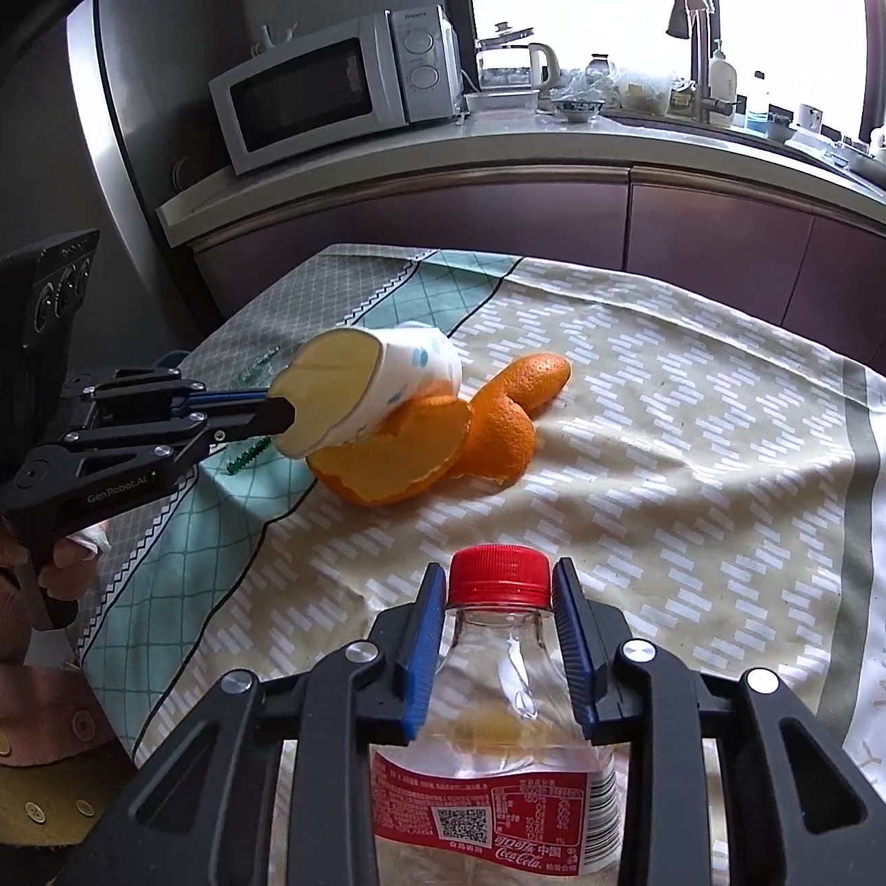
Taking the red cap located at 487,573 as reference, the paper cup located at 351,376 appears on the left side in the photo.
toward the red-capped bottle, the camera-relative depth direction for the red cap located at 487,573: closer
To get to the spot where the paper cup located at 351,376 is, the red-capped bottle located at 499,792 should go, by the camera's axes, 58mm left, 108mm up and 86mm forward.
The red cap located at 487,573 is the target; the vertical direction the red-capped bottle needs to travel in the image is up.
